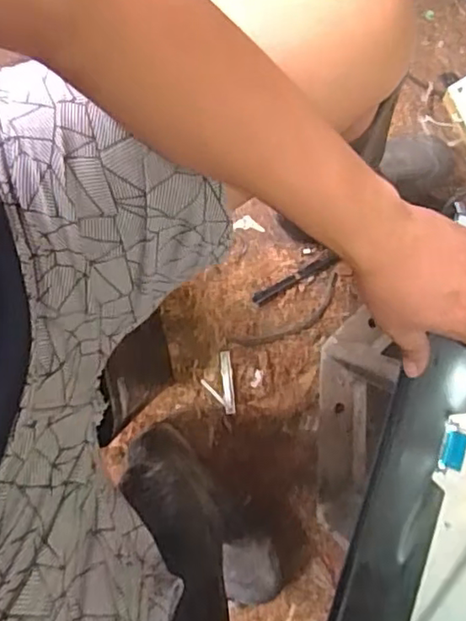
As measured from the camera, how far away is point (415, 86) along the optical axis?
0.807 m

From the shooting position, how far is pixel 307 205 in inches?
13.30

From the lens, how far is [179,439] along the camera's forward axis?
0.816 m

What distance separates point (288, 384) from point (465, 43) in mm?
556

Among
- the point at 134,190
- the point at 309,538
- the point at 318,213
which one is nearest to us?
the point at 318,213

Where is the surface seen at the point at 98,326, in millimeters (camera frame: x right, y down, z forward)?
(-95, 7, 448)

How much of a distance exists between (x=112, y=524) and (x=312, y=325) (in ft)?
1.412

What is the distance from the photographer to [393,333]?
0.408 metres

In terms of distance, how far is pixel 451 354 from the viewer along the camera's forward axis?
0.451 m

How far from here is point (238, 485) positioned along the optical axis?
82.8cm

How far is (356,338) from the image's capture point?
0.811 m

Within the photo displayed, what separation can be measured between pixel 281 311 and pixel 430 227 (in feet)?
1.518

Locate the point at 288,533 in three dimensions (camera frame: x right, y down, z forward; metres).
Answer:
(0.073, 0.268, 0.810)

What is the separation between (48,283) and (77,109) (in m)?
0.115

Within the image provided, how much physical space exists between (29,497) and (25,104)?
0.249 m

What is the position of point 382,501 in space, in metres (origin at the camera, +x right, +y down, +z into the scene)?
(0.114, 0.137, 0.476)

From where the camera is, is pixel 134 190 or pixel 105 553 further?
pixel 105 553

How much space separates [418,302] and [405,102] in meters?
0.539

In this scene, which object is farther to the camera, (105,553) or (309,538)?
(309,538)

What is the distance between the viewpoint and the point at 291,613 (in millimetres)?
827

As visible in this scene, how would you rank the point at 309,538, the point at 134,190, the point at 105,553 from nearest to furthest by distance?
the point at 134,190, the point at 105,553, the point at 309,538

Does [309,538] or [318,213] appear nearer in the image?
[318,213]

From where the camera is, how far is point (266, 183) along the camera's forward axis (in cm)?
33.1
